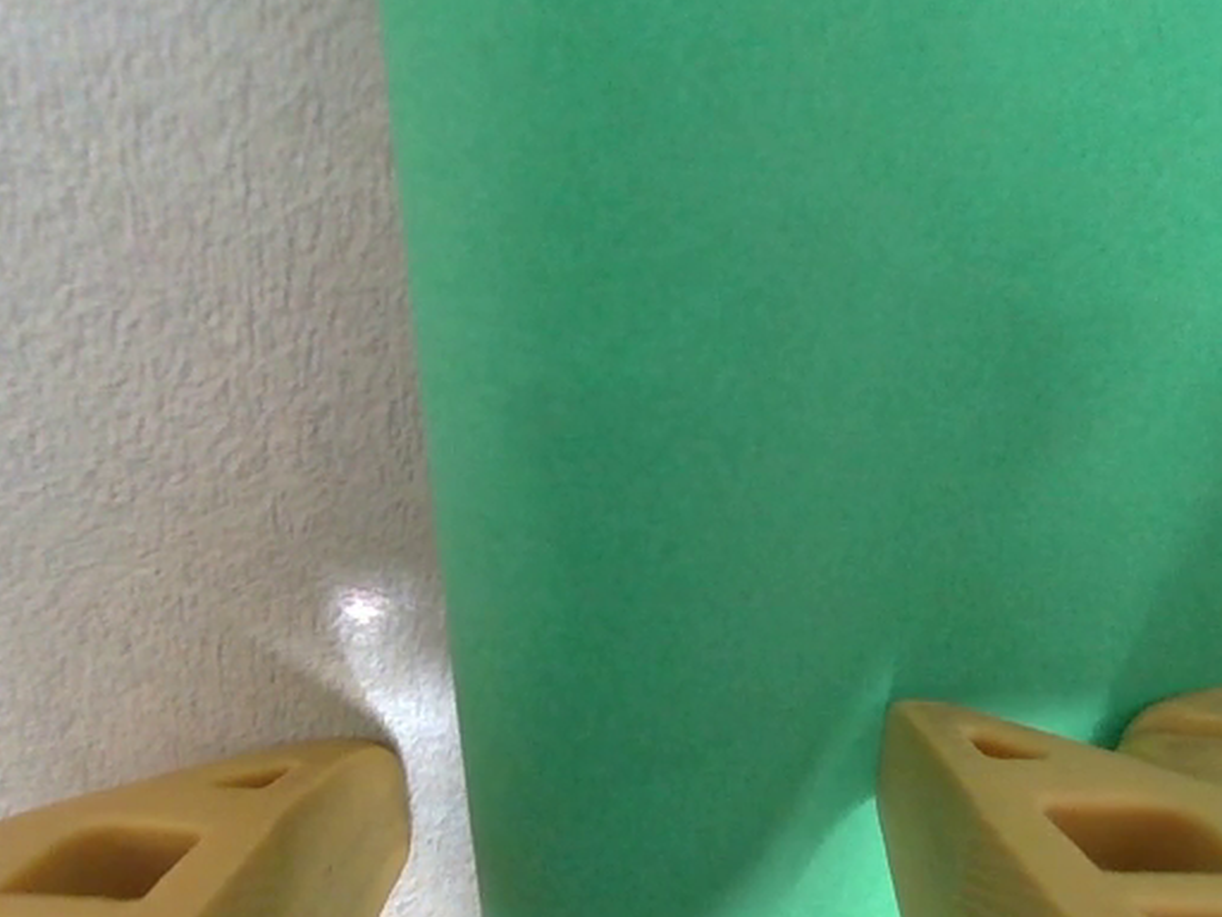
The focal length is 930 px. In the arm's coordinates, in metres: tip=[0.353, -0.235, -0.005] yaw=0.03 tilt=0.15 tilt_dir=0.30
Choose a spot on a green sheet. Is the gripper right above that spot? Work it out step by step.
Green sheet: at (896, 237)
Spot straight below the gripper: (616, 749)
Offset right in the picture ≈ 0.017 m
Offset up in the picture ≈ 0.056 m
Picture right, in the arm's axes = (cos(yaw), sin(yaw)) = (cos(0.03), sin(0.03)) = (1.000, 0.030)
Picture up, in the arm's axes = (-sin(yaw), cos(yaw)) = (-0.030, 1.000)
Move = offset right × picture right + offset up × picture up = 0.017 × (1.000, 0.030) + 0.056 × (-0.030, 1.000) = (0.015, 0.057) m
Goal = tip + move = (0.353, -0.235) + (0.015, 0.057) = (0.368, -0.178) m
Distance to move = √(0.015² + 0.057²) = 0.059 m
Lined up (within 0.02 m)? 0.059 ≥ 0.02, so no
